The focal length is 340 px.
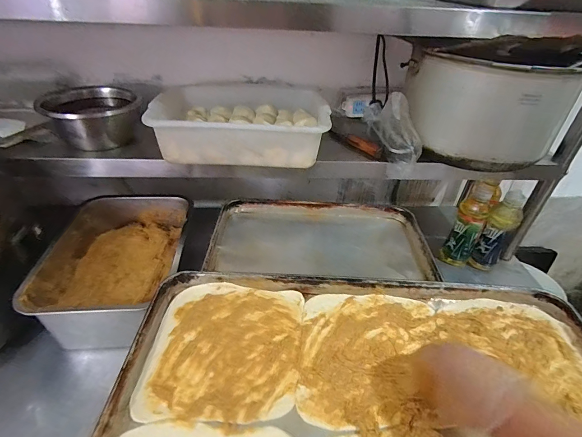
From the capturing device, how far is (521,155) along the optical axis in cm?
67.5

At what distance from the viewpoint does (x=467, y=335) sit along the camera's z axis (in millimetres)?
467

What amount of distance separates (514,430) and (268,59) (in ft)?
2.82

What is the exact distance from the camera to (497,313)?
1.638 feet

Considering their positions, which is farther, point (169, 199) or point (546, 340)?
point (169, 199)

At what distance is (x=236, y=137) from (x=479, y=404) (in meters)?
0.52

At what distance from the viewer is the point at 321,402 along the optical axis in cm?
38.5

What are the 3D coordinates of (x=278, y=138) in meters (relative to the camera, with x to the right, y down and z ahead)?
(-0.023, -0.145, 0.610)

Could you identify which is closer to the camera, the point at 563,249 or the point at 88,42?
the point at 88,42

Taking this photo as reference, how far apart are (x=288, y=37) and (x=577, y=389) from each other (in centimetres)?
85.5

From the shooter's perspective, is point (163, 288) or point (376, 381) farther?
point (163, 288)

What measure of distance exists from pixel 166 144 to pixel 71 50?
41.0 cm

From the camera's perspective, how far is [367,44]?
0.83 m

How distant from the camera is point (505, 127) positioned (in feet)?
2.15

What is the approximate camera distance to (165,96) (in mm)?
710

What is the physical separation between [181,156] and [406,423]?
55.9cm

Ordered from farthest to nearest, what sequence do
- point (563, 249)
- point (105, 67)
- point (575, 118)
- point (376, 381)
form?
point (563, 249)
point (105, 67)
point (575, 118)
point (376, 381)

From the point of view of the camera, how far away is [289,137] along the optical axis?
0.61m

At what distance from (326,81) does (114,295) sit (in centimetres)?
74.0

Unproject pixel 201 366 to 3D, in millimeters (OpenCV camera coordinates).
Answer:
(-110, 182, 413)

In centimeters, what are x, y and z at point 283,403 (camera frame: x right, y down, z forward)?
(-0.9, 21.2, 38.4)

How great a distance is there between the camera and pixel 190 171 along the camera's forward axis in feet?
2.44

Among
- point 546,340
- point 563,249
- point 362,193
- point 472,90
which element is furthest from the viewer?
point 563,249
